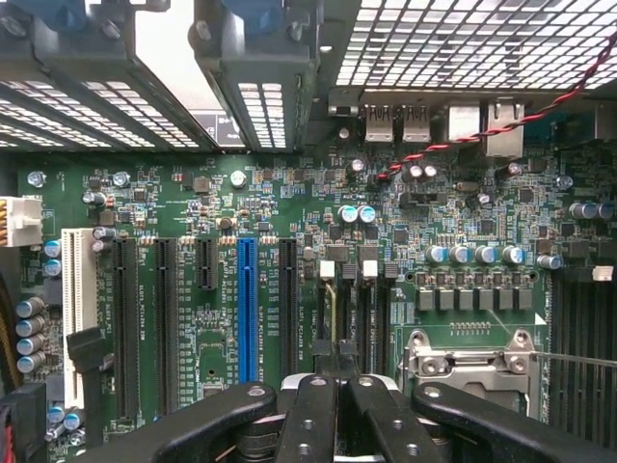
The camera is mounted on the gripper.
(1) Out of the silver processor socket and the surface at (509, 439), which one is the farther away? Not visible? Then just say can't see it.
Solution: The silver processor socket.
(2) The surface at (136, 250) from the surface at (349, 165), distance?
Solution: 11.5 centimetres.
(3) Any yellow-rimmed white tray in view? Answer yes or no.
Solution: No.
